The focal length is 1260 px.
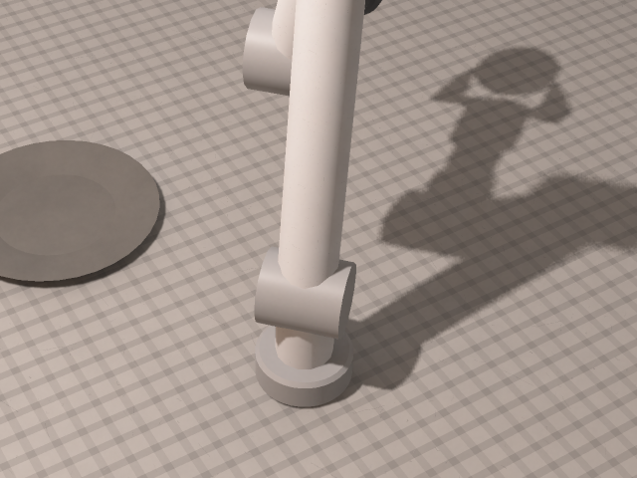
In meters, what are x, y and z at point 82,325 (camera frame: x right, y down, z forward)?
(-0.238, 0.087, 1.264)

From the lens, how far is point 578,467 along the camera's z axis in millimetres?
1152

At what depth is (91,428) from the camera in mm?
1170

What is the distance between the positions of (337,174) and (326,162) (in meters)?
0.018

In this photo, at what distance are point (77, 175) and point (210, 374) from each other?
0.333 metres

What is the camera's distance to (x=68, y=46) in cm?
161.3

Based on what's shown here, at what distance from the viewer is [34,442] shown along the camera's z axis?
1.156m

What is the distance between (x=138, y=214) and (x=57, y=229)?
0.089m

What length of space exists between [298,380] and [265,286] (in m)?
0.108

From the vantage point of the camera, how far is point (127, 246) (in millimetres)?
1328

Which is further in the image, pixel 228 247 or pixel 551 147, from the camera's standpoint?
pixel 551 147

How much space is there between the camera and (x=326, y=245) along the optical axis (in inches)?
43.16

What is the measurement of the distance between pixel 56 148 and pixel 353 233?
0.361 meters

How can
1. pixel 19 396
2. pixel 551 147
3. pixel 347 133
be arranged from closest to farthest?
1. pixel 347 133
2. pixel 19 396
3. pixel 551 147

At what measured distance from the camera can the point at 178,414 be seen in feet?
3.885

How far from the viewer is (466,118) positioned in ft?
5.008

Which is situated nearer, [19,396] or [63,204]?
[19,396]

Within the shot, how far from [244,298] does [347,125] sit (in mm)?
314

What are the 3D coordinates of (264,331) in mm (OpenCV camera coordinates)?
(-53, 89, 1219)

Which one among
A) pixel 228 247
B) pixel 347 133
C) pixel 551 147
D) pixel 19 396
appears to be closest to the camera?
pixel 347 133

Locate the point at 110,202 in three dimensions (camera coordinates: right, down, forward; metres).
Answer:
(-0.230, -0.040, 1.392)

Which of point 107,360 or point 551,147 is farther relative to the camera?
point 551,147

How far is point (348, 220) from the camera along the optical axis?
54.61 inches
